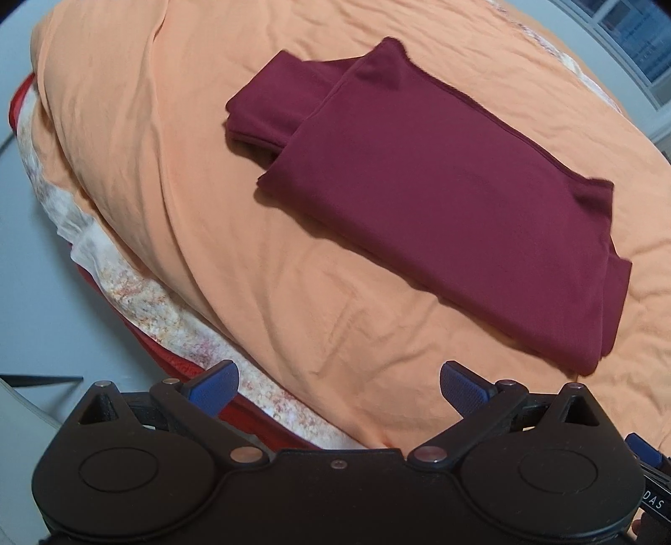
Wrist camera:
the patterned sheet located at (125, 293) distance from viewpoint: 11 in
dist the patterned sheet located at (125, 293) to the surface at (347, 246): 9 in
Euclidean distance the surface at (551, 340) to the surface at (269, 210): 12 in
range to the surface at (551, 340): 11 in
the surface at (269, 210) depth estimate: 10 in
the surface at (347, 246) distance to camera: 10 in
dist the surface at (171, 408) to the surface at (245, 412): 8 in
